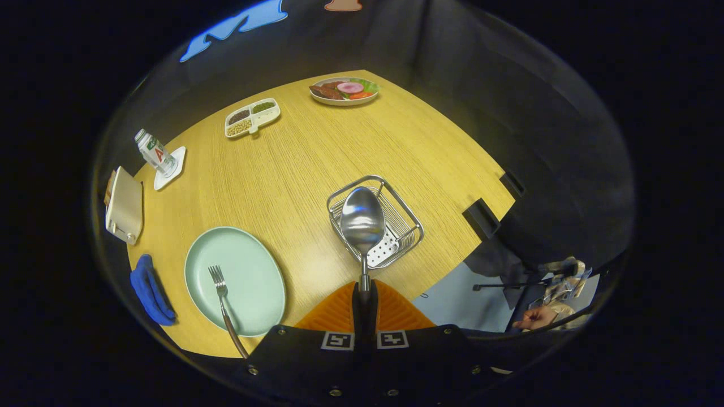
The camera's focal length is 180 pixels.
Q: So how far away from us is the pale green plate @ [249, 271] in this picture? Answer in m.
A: 0.212
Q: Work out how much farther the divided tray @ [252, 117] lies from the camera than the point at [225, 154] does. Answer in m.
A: 0.047
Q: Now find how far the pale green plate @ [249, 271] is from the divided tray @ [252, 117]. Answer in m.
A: 0.430
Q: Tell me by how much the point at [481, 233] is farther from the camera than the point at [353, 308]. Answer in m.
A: 0.183
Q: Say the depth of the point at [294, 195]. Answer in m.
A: 0.287
